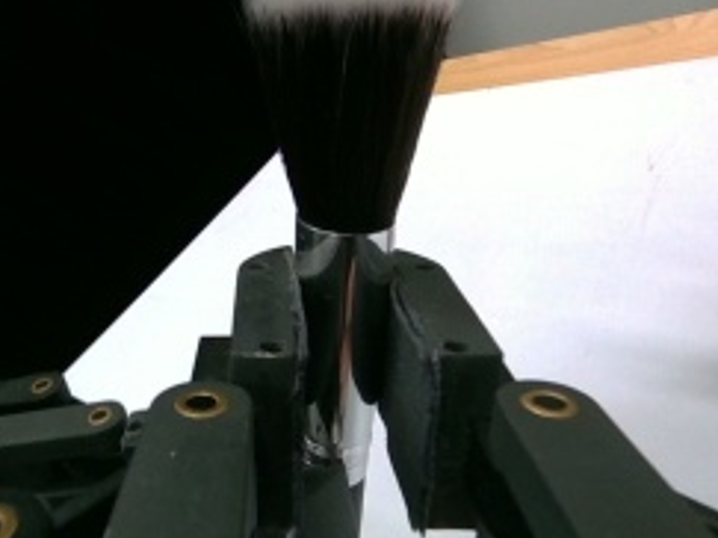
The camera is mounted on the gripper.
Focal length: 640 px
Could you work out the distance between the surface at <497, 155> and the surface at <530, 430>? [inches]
Roughly 14.8 inches.
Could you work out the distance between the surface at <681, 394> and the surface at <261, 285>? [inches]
Roughly 8.3 inches.
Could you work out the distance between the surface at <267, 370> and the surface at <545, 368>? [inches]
Roughly 9.1 inches.
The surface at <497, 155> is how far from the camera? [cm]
Roughly 42.6 centimeters.
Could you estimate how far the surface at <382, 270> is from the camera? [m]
Roughly 0.089 meters.
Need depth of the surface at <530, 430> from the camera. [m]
Roughly 0.069 meters.
